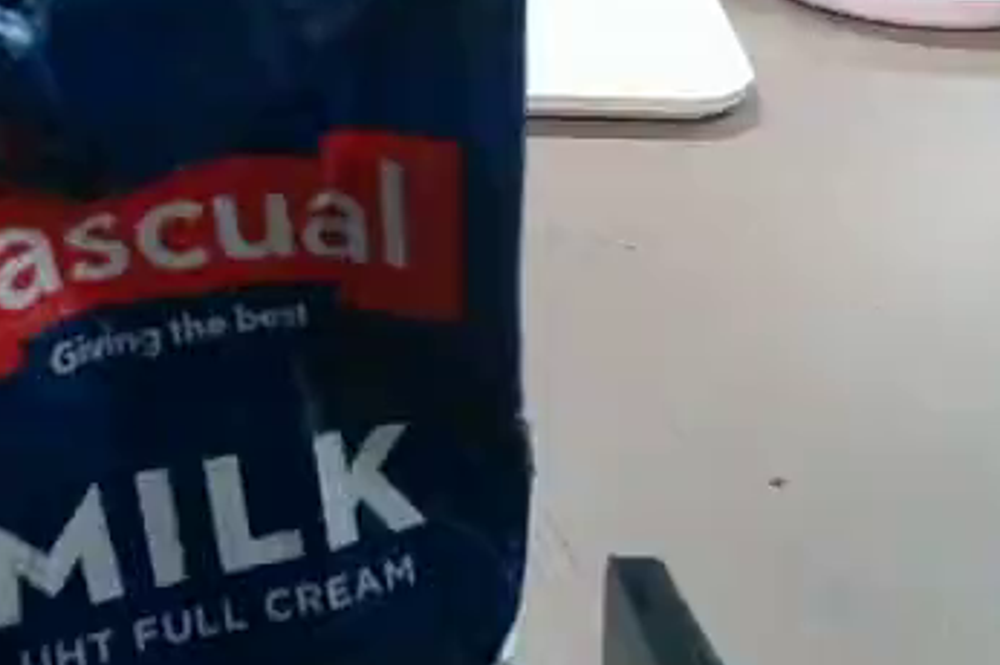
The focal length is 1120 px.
Seen from the camera, the blue milk carton near (166,345) lies at a depth of ninety-seven millimetres.
Relative to the jaws, the side-to-side position of the blue milk carton near (166,345) is seven millimetres left.
Viewed through the wrist-mounted camera, the blue milk carton near (166,345) is displaced vertically from the gripper's boresight by forty-six millimetres up.
